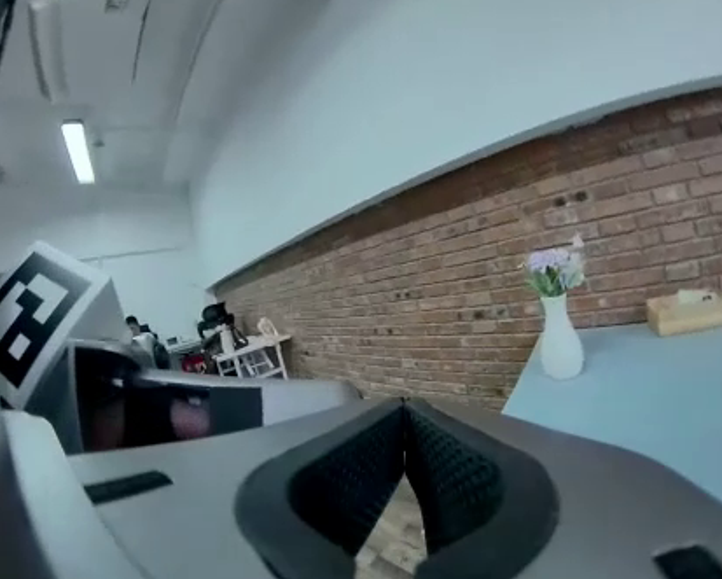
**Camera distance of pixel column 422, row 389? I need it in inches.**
50.8

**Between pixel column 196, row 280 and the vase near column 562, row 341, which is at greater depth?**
pixel column 196, row 280

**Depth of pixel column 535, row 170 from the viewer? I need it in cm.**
71.7

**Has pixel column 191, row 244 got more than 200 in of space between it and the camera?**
no

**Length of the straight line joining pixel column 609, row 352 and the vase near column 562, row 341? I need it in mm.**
207

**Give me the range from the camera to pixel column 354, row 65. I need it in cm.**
101.3

